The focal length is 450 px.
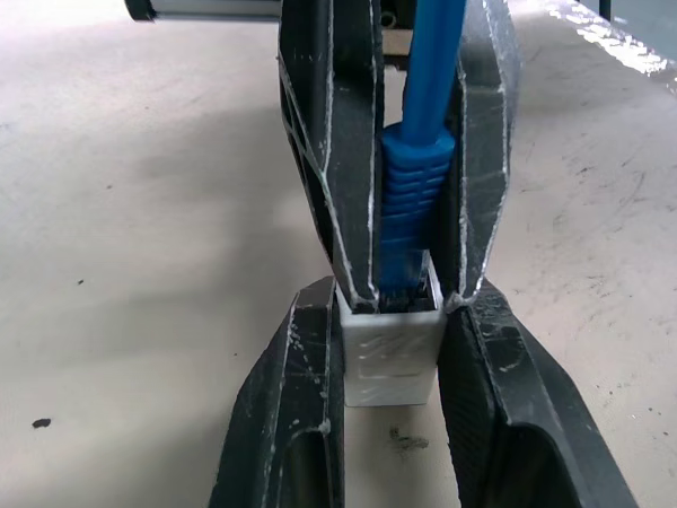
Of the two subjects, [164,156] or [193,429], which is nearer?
[193,429]

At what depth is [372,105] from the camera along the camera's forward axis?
66 mm

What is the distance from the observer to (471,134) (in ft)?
0.217

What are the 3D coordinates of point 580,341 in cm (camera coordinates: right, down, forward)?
(5.8, 2.1, 10.5)

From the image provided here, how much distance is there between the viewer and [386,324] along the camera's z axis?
7.7cm

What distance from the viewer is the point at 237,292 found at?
0.384 feet

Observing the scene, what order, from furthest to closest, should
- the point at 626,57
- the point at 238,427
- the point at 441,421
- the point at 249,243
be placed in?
the point at 626,57, the point at 249,243, the point at 441,421, the point at 238,427

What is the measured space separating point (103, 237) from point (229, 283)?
1.83 inches

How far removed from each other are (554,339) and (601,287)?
0.023 meters

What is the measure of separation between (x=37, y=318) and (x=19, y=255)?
0.028 m

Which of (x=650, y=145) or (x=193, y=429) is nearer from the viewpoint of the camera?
(x=193, y=429)

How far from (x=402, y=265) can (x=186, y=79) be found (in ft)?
0.543

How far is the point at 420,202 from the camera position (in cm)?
7.0

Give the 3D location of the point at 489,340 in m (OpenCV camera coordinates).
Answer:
(0.023, 0.013, 0.069)

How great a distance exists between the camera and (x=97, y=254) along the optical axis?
0.130 meters

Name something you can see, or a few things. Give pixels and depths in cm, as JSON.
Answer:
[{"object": "white coupler", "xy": [392, 349], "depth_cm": 8.3}]

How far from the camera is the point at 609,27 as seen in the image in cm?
22.6

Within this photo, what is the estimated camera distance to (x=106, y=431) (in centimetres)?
9.4
